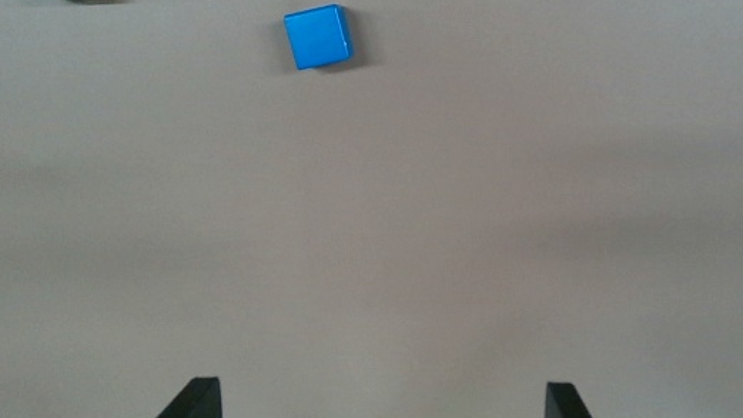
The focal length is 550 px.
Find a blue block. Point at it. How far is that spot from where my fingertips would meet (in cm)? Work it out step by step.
Where the fingertips would meet: at (389, 394), depth ≈ 16.4 cm
Blue block: at (318, 30), depth ≈ 49.4 cm
Forward = object depth - fingertip depth = 49.4 - 16.4 = 33.0 cm
Right of the fingertips ≈ -8.5 cm
Down from the fingertips ≈ -20.6 cm
Distance = √(forward² + right² + down²) = √(33.0² + (-8.5)² + (-20.6)²) = 39.8 cm
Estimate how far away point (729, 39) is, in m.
0.551
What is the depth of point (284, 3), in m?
0.532
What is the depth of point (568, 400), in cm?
13.3
